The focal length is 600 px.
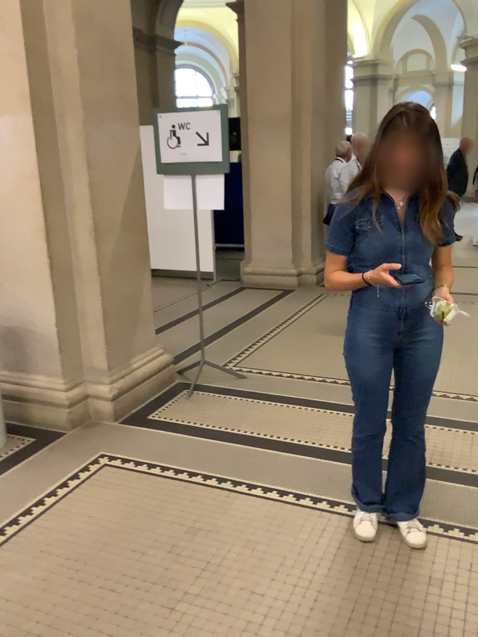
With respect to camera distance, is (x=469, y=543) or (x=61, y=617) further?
(x=469, y=543)

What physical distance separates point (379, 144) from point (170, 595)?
1.73 meters

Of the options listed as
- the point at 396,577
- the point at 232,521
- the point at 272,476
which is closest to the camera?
the point at 396,577

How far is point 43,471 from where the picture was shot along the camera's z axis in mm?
3011

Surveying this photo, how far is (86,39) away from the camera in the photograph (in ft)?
10.6

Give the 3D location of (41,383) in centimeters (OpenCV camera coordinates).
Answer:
(-115, 38, 351)

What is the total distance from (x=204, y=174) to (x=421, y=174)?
2063 mm

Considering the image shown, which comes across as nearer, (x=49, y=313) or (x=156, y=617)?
(x=156, y=617)

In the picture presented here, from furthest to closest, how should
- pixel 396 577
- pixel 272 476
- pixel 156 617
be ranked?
pixel 272 476 > pixel 396 577 > pixel 156 617

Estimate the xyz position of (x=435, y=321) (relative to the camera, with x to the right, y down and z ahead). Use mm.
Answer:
(710, 11, 2142)

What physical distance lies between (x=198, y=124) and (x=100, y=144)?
683mm

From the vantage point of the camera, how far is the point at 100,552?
2364mm

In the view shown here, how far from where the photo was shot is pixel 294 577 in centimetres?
218

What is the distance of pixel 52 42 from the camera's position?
10.1 ft

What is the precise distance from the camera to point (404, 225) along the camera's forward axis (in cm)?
210

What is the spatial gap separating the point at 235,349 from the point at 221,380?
0.62 m

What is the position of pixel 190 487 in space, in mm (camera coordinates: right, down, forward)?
(-228, 798, 2822)

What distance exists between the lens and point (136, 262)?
383 cm

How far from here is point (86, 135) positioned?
3290mm

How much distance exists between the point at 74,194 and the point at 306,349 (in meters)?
2.20

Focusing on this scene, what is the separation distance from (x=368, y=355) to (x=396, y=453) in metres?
0.47

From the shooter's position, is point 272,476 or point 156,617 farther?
point 272,476

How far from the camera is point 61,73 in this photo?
3140 mm
